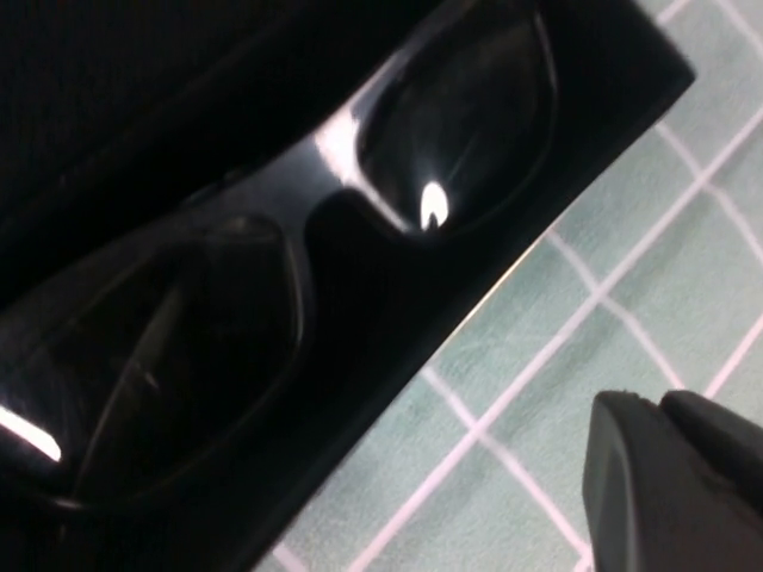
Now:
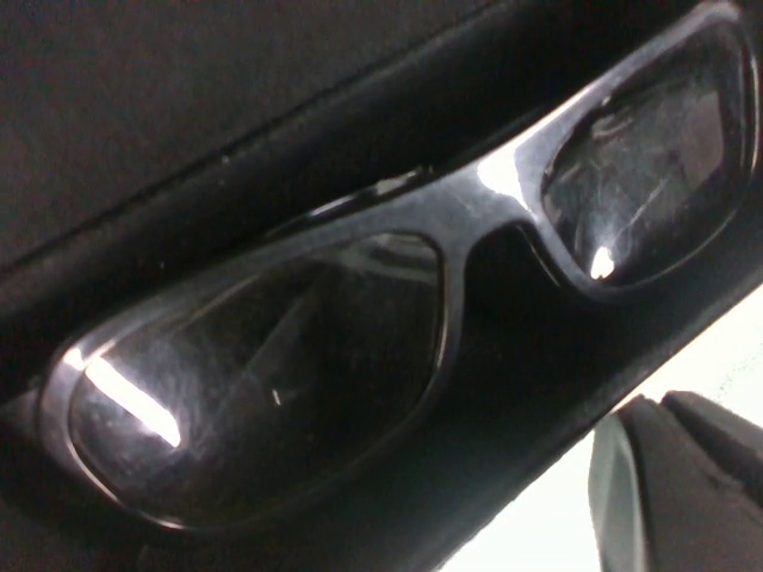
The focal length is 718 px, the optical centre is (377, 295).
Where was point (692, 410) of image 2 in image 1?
on the gripper
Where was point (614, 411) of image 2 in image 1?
moved
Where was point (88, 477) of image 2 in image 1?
out of view
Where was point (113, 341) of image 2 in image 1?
out of view
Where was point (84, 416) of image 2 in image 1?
out of view
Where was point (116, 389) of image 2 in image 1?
out of view
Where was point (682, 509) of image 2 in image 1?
on the gripper
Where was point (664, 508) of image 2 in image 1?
on the gripper
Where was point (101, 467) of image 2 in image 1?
out of view
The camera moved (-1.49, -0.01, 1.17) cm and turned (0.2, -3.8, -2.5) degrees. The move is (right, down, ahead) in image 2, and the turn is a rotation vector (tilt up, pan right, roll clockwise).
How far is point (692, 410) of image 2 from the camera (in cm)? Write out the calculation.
Match in image 1: it moves with the camera, so can't triangulate
Depth ~ 10.1 cm
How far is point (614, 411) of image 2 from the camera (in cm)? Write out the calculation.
Match in image 1: it moved, so can't triangulate
Depth ~ 10.3 cm
